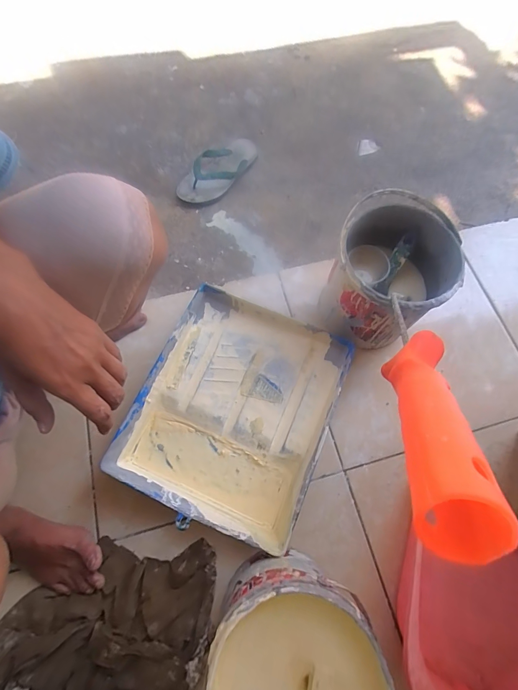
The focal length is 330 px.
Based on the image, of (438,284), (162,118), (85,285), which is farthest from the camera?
(162,118)

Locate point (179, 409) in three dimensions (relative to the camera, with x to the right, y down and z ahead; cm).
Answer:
(-13.3, 10.7, 55.1)

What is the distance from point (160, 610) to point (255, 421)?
0.291 m

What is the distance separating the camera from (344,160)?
863mm

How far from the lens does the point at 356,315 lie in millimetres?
529

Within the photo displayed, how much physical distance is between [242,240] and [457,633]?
0.809 meters

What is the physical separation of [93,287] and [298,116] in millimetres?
864

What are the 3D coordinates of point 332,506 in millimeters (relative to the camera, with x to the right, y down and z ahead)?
(118, 261, 532)

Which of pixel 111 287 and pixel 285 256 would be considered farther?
pixel 285 256

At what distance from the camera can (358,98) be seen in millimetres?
920

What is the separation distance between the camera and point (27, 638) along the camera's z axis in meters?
0.451

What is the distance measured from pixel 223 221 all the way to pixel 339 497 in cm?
63.9

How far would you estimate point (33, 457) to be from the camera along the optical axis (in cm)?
52.6

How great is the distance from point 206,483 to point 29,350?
372 millimetres

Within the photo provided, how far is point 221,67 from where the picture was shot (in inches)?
37.50

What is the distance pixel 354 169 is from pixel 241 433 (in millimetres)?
709

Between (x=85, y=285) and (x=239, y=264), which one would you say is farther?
(x=239, y=264)

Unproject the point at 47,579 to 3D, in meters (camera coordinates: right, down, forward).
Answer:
(-0.301, 0.334, 0.468)

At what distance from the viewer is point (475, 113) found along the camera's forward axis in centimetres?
100.5

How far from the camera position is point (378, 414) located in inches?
23.07

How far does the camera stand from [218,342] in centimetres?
58.1

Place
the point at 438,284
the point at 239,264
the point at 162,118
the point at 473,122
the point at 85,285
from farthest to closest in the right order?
the point at 473,122
the point at 162,118
the point at 239,264
the point at 438,284
the point at 85,285

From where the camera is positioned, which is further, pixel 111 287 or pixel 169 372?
pixel 169 372
